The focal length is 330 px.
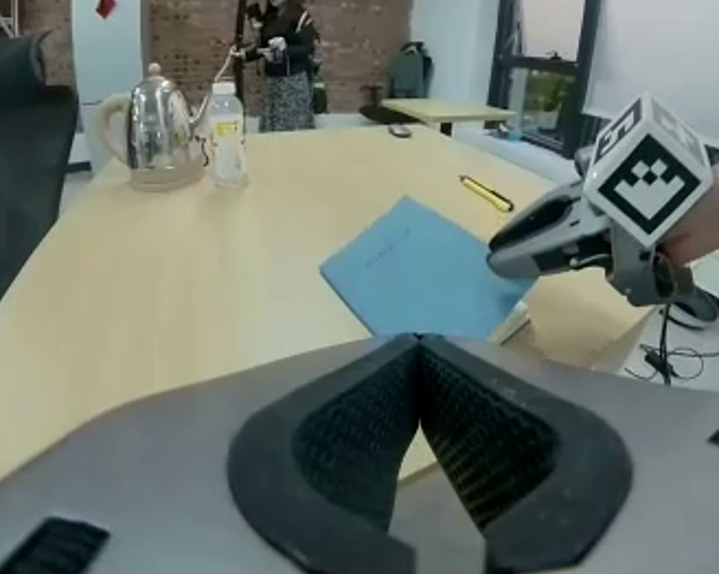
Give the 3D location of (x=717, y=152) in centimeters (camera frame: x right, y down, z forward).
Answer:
(205.9, -60.4, 114.2)

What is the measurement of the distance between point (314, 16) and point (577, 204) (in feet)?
11.545

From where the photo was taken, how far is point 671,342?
1.113 m

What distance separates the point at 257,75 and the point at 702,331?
387.3 centimetres

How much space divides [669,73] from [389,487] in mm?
2469

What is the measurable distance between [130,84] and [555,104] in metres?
3.429

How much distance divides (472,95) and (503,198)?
102.35 inches

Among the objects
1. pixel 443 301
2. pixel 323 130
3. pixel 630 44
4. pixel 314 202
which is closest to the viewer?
pixel 443 301

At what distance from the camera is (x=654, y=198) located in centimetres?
15.7

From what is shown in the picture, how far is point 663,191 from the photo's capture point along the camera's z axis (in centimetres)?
15.1

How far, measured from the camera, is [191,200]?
56.6cm

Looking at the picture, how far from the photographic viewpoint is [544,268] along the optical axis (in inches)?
10.23

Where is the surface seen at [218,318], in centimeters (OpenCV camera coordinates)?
(-14.8, 3.8, 35.5)

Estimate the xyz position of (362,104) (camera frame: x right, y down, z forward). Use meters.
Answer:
(-0.007, -2.000, 3.275)

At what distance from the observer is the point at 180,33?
231.1cm

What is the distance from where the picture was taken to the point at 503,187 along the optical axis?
648mm

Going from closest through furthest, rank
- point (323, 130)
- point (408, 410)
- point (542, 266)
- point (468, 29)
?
point (408, 410)
point (542, 266)
point (323, 130)
point (468, 29)

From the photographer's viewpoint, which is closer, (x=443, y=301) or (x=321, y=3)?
(x=443, y=301)

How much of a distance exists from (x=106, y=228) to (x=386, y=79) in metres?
3.562

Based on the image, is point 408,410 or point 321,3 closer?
point 408,410

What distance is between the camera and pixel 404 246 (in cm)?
38.9

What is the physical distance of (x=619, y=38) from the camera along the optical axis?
132.8 centimetres

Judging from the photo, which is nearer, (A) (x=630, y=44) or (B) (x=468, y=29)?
(A) (x=630, y=44)
